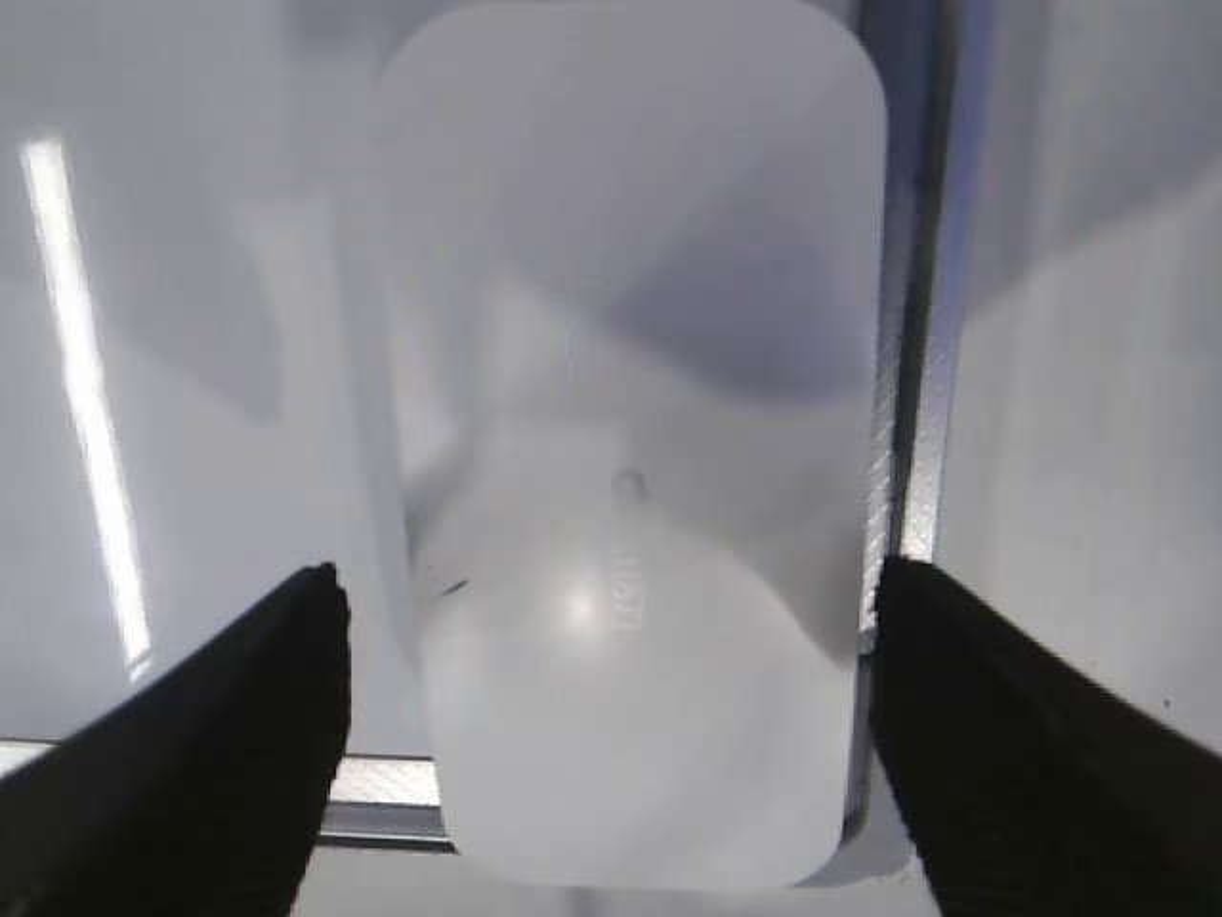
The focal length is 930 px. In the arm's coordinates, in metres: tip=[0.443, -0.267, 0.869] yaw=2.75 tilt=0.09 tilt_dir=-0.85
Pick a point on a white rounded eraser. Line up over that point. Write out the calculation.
White rounded eraser: pixel (631, 440)
Spot straight below the gripper: (609, 589)
Offset right in the picture ≈ 0.003 m
Offset up in the picture ≈ 0.022 m
Picture right, in the arm's axes = (cos(yaw), sin(yaw)) = (cos(2.75), sin(2.75)) = (-0.924, 0.382)
Picture up, in the arm's axes = (-sin(yaw), cos(yaw)) = (-0.382, -0.924)
Move = offset right × picture right + offset up × picture up = 0.003 × (-0.924, 0.382) + 0.022 × (-0.382, -0.924) = (-0.011, -0.019) m
New position = tip + move = (0.443, -0.267) + (-0.011, -0.019) = (0.432, -0.286) m
Distance to move = √((-0.011)² + (-0.019)²) = 0.022 m
Lined up to begin with (within 0.02 m)? 0.022 ≥ 0.02, so no
